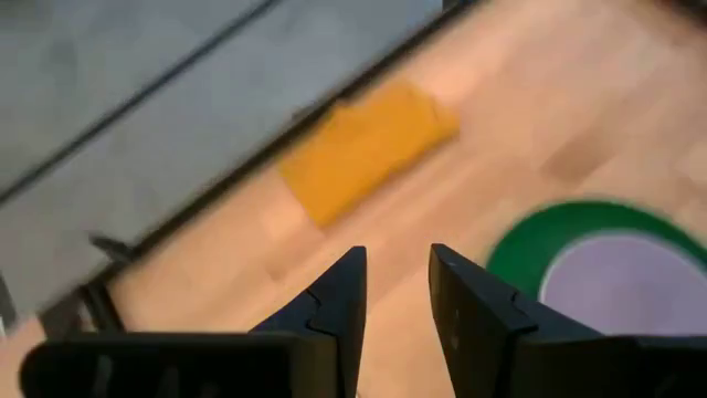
<question>Is the plate near column 530, row 237 out past 10 in from the camera?
a: Yes b: No</question>
<answer>a: Yes</answer>
<question>How far into the scene is the bowl near column 624, row 281, counting from the camera?
a: 45.3 in b: 20.7 in c: 30.6 in d: 14.0 in</question>
<answer>d: 14.0 in</answer>
<question>How much deeper does point column 77, row 98 sit in the image than point column 55, row 240?
a: 9.4 in b: 20.0 in c: 4.4 in</question>
<answer>a: 9.4 in</answer>
<question>Calculate the distance from the bowl near column 624, row 281 to the yellow cloth near column 367, row 146.
a: 12.6 in b: 8.2 in</question>
<answer>a: 12.6 in</answer>
<question>I want to know how far point column 390, row 347 is from the plate near column 530, row 237.
a: 8.0 in b: 3.8 in c: 1.8 in</question>
<answer>a: 8.0 in</answer>
<question>distance camera the yellow cloth near column 367, row 146
a: 27.6 in b: 60.0 in c: 40.7 in d: 18.8 in</question>
<answer>d: 18.8 in</answer>
<question>More than 30 in between the camera and point column 175, row 265?
a: No b: Yes</question>
<answer>a: No</answer>
